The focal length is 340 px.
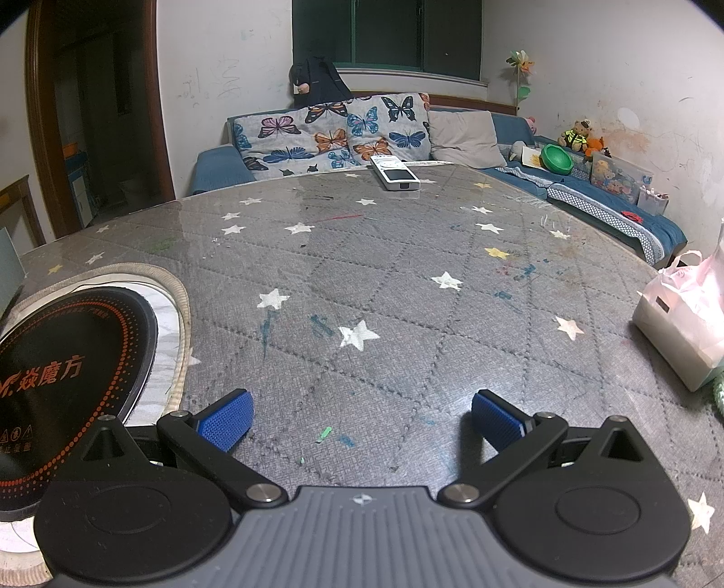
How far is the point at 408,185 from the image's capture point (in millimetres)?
417

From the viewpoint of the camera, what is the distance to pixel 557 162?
6.471 ft

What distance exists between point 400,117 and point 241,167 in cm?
109.5

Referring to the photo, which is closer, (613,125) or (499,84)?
(613,125)

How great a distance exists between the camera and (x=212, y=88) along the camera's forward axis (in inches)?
55.76

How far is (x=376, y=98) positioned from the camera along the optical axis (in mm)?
1657

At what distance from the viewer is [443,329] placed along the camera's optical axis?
7.78 inches

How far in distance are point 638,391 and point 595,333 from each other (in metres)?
0.055

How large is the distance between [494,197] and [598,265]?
18.5 cm

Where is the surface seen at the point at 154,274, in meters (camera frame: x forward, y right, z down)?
(0.258, -0.183, -0.035)

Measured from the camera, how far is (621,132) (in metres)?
1.667

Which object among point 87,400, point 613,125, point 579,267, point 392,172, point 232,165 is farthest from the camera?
point 613,125

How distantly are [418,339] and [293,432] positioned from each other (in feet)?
0.290

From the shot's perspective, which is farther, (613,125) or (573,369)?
(613,125)

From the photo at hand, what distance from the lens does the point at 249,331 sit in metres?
0.197

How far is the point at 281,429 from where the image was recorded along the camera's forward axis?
144 mm

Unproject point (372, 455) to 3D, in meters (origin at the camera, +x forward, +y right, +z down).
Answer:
(0.134, 0.005, 0.060)

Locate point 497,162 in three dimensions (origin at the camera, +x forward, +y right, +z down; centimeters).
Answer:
(202.4, 93.8, -104.2)

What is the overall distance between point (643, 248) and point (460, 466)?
1.759 m

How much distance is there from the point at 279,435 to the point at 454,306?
0.136 m

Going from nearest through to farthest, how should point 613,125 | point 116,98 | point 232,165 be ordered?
point 232,165 → point 613,125 → point 116,98

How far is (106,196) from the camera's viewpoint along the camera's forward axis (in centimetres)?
267.9

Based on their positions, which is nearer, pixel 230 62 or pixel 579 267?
pixel 579 267
